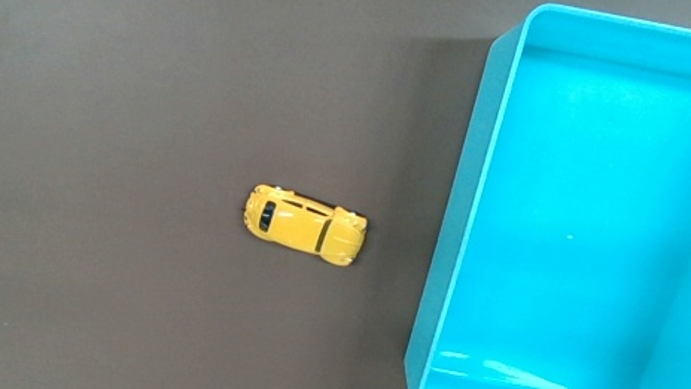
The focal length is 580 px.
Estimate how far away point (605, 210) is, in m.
0.494
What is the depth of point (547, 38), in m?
0.436
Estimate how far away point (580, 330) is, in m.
0.524
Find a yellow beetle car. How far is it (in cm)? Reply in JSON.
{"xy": [286, 218], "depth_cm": 48.6}
